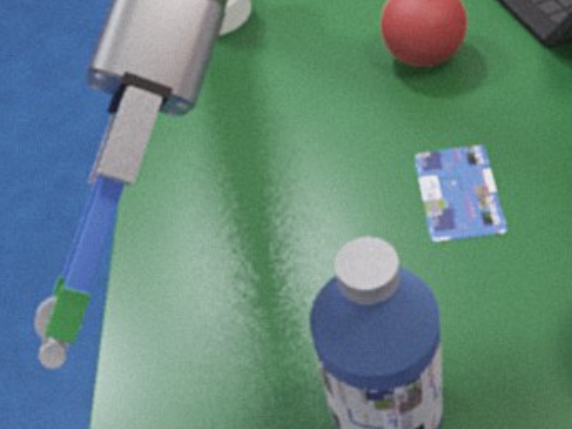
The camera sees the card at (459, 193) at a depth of 0.60 meters.
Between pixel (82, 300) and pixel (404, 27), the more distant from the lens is pixel (404, 27).
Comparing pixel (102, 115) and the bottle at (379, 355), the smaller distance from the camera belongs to the bottle at (379, 355).
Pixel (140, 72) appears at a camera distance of 0.38 meters.
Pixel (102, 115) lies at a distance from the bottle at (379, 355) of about 1.81 meters.
